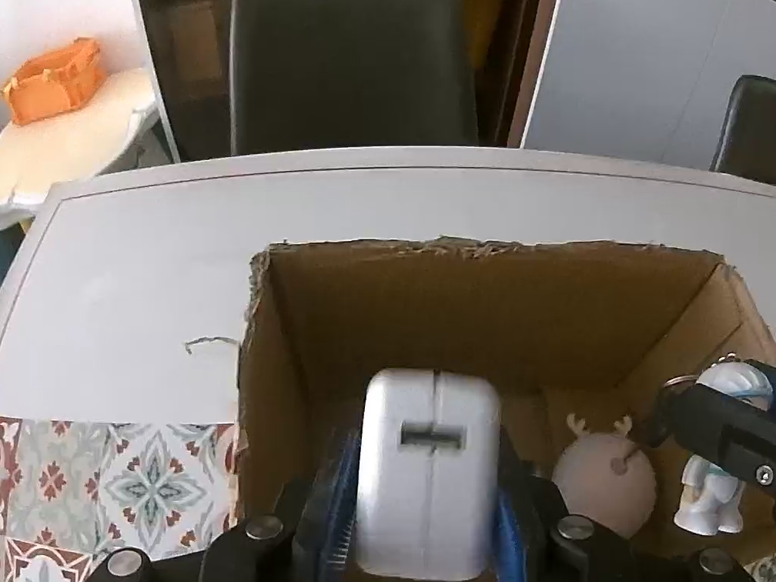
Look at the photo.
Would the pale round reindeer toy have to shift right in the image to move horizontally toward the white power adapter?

no

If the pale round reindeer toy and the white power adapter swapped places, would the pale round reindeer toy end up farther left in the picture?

yes

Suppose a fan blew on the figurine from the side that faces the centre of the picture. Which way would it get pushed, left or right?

right

